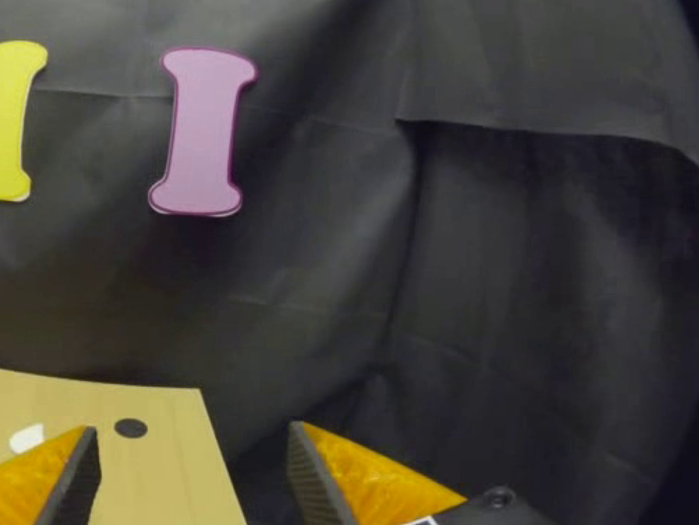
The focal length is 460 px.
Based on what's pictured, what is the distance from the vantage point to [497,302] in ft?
2.569

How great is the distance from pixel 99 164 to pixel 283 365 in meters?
0.556

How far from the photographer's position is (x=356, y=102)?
85.2 centimetres

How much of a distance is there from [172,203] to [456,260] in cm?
52.4

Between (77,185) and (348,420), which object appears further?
(348,420)

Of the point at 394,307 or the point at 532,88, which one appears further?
the point at 394,307

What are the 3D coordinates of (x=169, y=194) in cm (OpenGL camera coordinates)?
(-29.0, 13.0, -70.6)

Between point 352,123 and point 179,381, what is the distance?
652 millimetres

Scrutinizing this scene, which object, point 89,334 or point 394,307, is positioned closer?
point 89,334

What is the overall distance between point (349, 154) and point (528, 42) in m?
0.429

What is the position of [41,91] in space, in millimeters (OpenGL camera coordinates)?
(-476, 333, -577)

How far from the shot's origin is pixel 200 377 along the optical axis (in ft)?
2.684

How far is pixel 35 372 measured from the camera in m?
0.671

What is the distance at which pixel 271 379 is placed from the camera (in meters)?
0.889

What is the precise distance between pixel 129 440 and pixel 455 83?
896 mm

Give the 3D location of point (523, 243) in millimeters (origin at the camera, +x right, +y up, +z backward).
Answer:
(306, 36, -751)

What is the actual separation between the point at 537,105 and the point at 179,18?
0.627 meters

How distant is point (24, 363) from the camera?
0.657 metres

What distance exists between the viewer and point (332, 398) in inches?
38.14

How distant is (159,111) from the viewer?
67.6 centimetres

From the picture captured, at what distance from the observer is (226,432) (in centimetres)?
87.5
